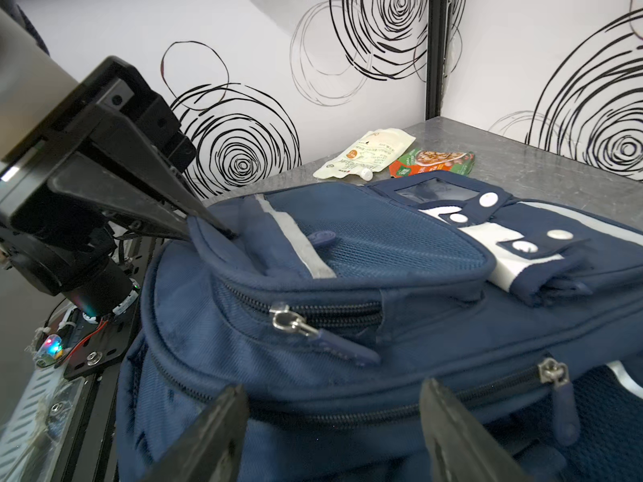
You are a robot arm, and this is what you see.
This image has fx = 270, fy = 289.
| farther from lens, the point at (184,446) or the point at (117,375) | The point at (117,375) |
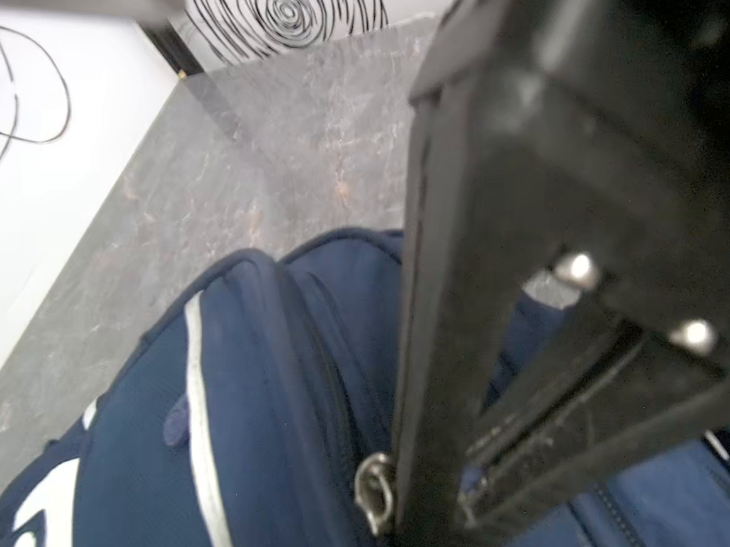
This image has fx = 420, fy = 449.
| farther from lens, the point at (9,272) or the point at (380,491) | The point at (9,272) |
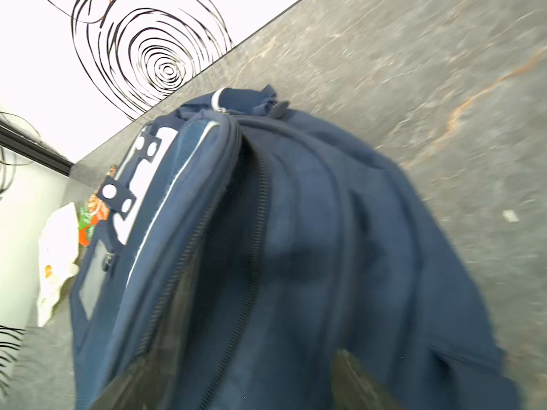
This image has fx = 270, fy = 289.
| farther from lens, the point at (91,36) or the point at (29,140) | The point at (29,140) |
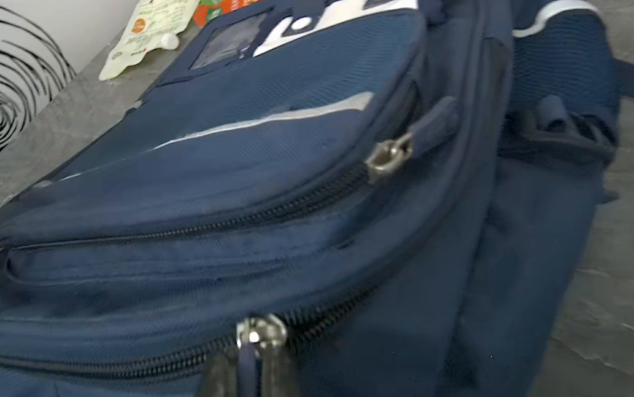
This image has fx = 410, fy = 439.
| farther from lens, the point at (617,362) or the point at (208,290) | The point at (617,362) |
